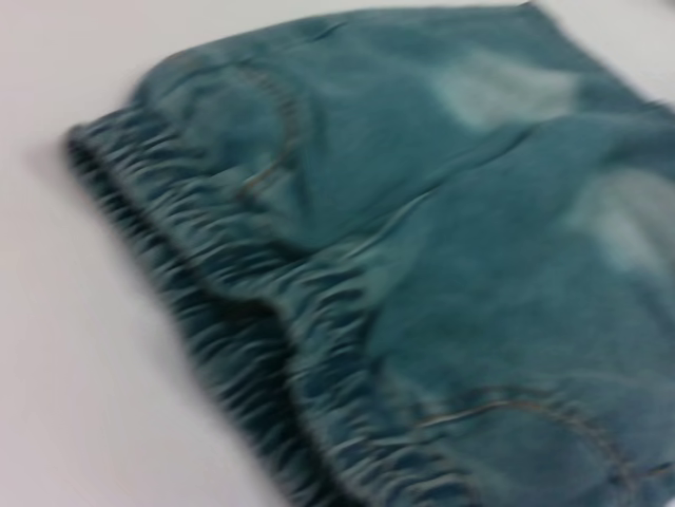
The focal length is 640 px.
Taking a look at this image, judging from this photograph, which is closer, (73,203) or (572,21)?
(73,203)

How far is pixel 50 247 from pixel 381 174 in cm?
15.9

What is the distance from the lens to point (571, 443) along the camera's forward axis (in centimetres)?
26.8

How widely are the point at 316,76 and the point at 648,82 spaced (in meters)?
0.40

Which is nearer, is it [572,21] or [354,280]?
[354,280]

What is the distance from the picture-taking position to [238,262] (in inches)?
9.78

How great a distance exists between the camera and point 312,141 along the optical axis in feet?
1.04

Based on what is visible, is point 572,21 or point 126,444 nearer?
point 126,444

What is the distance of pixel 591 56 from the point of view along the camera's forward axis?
57.8 cm

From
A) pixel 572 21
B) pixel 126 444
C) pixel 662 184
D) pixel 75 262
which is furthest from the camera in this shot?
pixel 572 21

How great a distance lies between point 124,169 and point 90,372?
81 millimetres

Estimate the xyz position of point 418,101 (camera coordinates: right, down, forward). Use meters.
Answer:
(0.053, -0.094, 0.390)

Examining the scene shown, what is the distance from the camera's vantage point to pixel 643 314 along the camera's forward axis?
34.2cm

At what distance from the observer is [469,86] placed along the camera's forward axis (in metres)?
0.44

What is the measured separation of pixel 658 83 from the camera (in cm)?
61.7

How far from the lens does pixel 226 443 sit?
223 mm

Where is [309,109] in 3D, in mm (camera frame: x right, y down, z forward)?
(-11, -76, 333)

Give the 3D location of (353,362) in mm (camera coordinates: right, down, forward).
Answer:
(9, 41, 247)

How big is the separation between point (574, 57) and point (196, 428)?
48.5 centimetres

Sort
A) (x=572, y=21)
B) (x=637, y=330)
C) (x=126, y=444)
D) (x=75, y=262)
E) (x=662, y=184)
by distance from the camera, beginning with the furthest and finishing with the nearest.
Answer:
1. (x=572, y=21)
2. (x=662, y=184)
3. (x=637, y=330)
4. (x=75, y=262)
5. (x=126, y=444)

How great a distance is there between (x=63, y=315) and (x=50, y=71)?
135 mm

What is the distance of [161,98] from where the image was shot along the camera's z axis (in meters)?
0.30

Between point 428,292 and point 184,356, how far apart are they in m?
0.11
